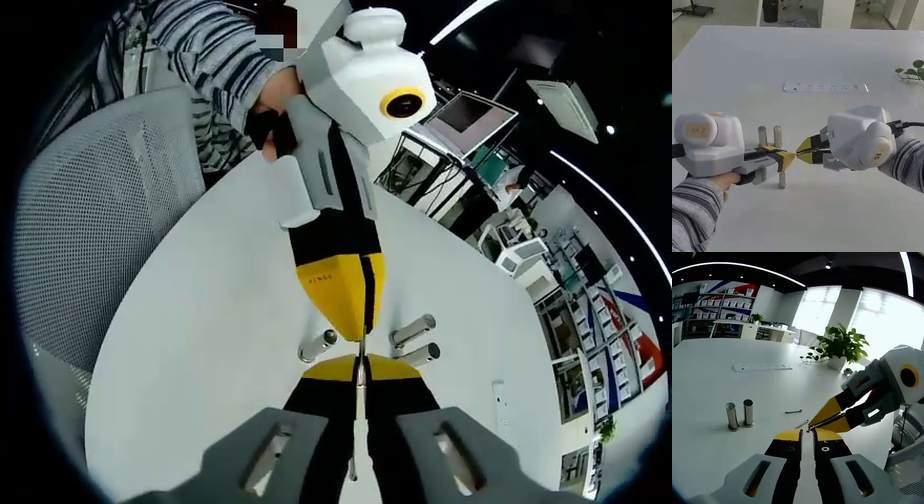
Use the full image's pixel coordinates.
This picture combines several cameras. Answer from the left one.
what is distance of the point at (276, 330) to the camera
It's roughly 21 cm from the lens.
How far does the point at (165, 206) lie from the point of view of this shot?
20 cm or so.
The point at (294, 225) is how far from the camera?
10 cm, roughly.
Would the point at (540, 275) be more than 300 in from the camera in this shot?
no
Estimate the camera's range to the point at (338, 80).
It's about 8 cm away.
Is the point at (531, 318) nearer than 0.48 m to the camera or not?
no
